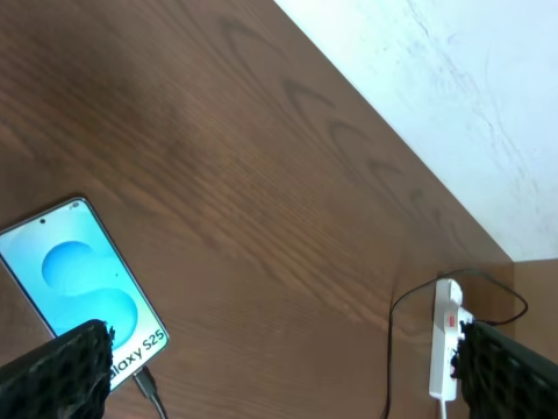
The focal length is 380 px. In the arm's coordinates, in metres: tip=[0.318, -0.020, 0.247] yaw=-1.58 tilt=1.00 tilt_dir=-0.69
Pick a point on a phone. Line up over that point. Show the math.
Phone: pixel (56, 250)
Spot straight below the gripper: (40, 318)
Error right in the image ≈ 0.003 m
Error up in the image ≈ 0.048 m
Image right, in the arm's axes = (cos(yaw), sin(yaw)) = (cos(-1.58), sin(-1.58)) = (-0.009, -1.000)
Image up, in the arm's axes = (-sin(yaw), cos(yaw)) = (1.000, -0.009)
Move = error right × image right + error up × image up = 0.003 × (-0.009, -1.000) + 0.048 × (1.000, -0.009) = (0.048, -0.003) m
New position = tip + move = (0.318, -0.020) + (0.048, -0.003) = (0.366, -0.023) m
Distance to move = √(0.048² + (-0.003)²) = 0.048 m
Lined up already (within 0.02 m)? 0.048 ≥ 0.02, so no
